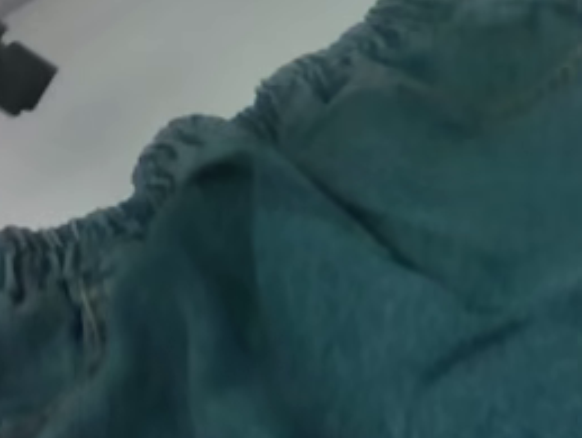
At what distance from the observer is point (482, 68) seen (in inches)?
18.90

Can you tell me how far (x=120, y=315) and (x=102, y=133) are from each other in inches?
9.02

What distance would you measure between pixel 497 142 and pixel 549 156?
0.021 m

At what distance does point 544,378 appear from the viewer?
35.1cm

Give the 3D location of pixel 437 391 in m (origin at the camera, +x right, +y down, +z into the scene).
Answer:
(0.039, 0.047, 0.367)

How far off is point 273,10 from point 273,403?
12.84 inches

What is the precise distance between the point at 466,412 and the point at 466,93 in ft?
0.498

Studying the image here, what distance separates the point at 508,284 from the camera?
0.395m

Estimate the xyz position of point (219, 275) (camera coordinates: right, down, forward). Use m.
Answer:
(-0.023, 0.018, 0.450)

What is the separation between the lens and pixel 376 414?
1.240 ft

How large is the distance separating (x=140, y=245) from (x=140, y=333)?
35 millimetres

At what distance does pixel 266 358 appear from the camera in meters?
0.422

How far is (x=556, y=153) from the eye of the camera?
1.435 feet

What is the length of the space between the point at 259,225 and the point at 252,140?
3.8cm

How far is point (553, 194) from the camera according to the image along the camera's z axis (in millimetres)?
424

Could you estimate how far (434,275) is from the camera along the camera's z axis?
40.7cm

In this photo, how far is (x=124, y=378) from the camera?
0.442m

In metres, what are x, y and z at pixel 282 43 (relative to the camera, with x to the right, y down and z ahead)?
(-0.004, -0.083, 0.655)
